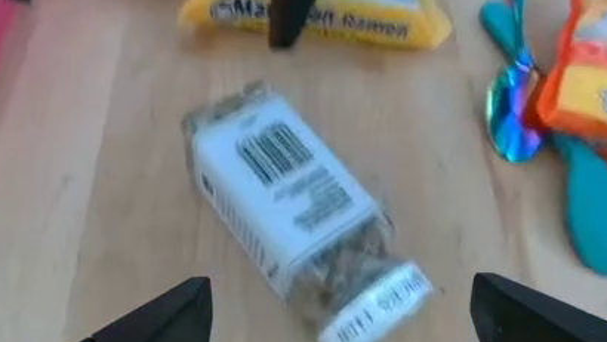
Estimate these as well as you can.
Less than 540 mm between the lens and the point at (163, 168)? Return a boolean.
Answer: True
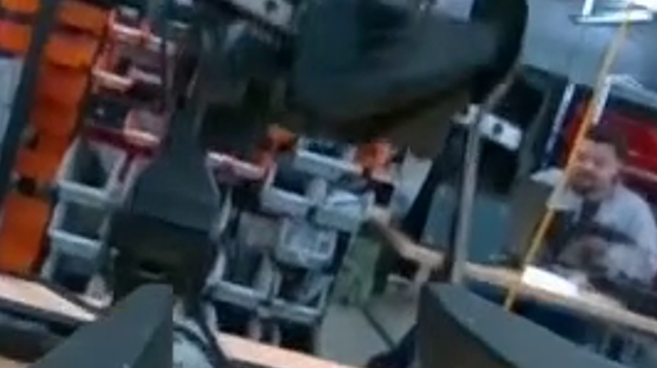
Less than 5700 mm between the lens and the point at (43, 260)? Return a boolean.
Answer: True
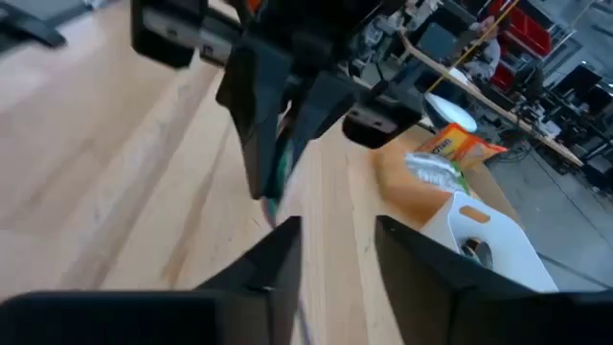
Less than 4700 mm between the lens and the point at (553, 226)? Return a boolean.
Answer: True
